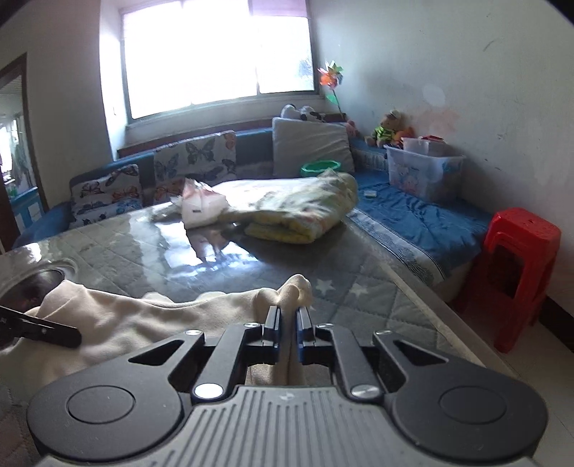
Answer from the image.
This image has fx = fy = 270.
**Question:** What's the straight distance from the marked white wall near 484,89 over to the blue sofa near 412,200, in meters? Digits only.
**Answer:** 0.8

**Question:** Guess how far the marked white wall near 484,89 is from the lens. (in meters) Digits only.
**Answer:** 0.9

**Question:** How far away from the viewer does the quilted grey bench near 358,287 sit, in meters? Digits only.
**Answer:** 0.3

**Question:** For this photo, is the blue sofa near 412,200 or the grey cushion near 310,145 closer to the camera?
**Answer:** blue sofa

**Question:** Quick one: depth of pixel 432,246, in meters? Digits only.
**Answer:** 0.9

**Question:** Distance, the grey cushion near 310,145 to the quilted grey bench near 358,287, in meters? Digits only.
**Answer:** 1.8

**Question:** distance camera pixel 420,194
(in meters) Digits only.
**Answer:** 1.3

